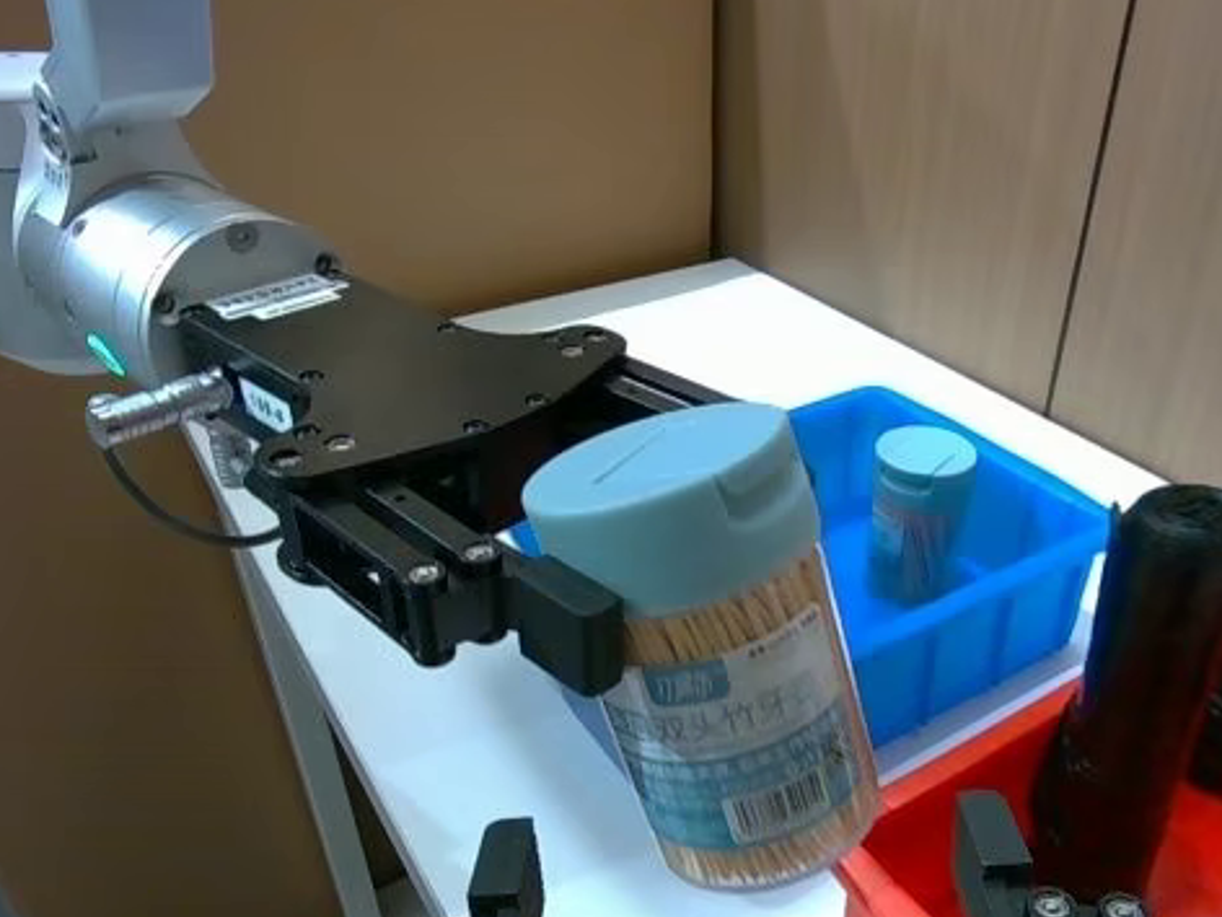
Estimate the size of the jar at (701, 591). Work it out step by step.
Real size ~ 8.7 cm
Opposite edges: (642, 422), (801, 877)
Size in pixels = sqrt((801 - 642)**2 + (877 - 422)**2) = 482 px
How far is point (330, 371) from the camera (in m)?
0.22
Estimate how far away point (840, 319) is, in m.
0.84
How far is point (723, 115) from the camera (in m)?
0.89
